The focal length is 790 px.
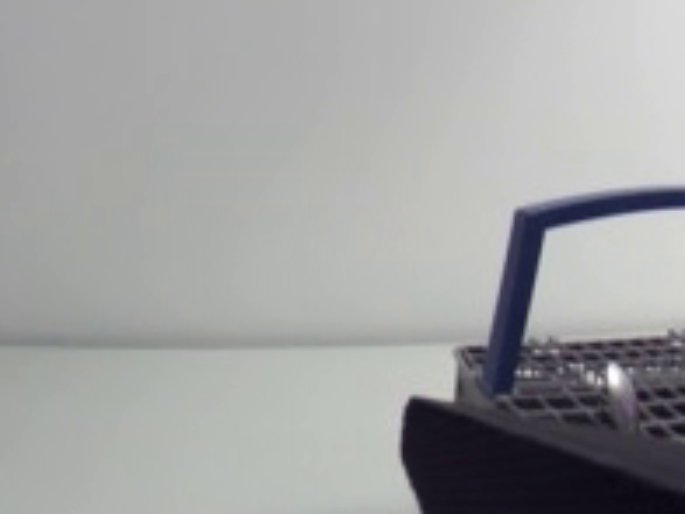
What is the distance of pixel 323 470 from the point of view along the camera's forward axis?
0.548 m

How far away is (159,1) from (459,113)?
32.5cm

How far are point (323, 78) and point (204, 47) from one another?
0.400ft

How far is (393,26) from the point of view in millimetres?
778

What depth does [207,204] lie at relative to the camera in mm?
780

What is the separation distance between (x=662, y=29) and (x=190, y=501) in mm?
716

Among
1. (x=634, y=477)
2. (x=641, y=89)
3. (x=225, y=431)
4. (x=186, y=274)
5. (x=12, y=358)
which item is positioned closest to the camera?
(x=634, y=477)

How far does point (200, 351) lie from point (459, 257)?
289 millimetres

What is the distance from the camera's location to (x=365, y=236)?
0.818 metres

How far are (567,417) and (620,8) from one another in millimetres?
622

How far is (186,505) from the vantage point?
0.483 meters

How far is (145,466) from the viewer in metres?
0.531

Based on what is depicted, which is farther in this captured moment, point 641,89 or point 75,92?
point 641,89

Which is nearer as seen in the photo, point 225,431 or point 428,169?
point 225,431

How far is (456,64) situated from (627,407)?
0.522 metres

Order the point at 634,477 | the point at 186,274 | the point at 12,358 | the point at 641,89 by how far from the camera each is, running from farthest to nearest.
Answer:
1. the point at 641,89
2. the point at 186,274
3. the point at 12,358
4. the point at 634,477

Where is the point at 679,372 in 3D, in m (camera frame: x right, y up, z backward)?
(0.184, -0.062, -0.399)

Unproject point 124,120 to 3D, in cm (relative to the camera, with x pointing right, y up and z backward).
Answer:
(-21.2, 13.4, -74.6)

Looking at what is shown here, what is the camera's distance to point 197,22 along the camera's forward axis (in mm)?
740

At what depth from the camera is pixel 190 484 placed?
511 millimetres

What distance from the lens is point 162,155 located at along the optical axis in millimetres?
761

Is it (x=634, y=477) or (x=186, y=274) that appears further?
(x=186, y=274)

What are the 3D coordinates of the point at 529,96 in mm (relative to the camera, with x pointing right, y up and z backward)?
(205, 166, -822)
